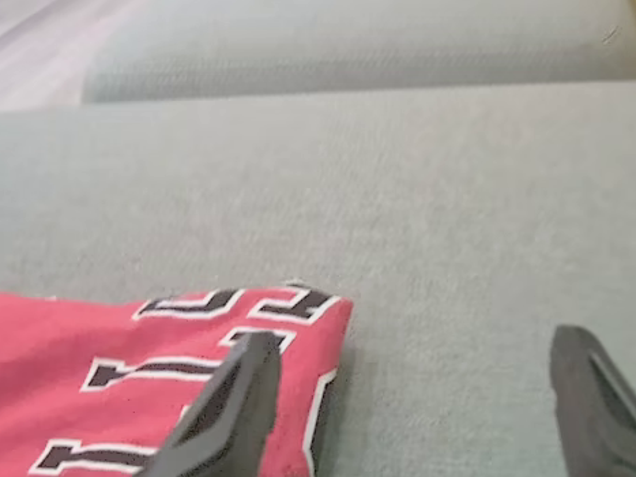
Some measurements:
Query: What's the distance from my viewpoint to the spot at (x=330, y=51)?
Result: 63.2 centimeters
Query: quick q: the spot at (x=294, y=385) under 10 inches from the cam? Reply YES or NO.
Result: YES
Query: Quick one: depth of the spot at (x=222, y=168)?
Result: 38.5 centimeters
